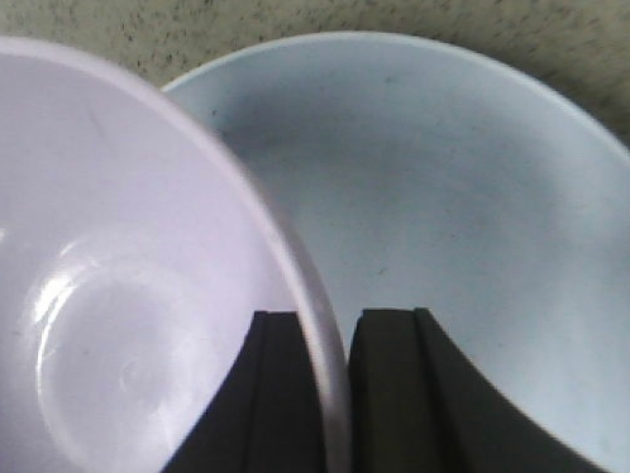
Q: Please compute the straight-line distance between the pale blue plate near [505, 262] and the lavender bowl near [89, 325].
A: About 4.5 inches.
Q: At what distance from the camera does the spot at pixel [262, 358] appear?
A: About 3.9 inches.
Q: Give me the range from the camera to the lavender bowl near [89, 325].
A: About 6.4 inches.
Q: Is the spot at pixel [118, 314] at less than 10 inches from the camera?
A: Yep.
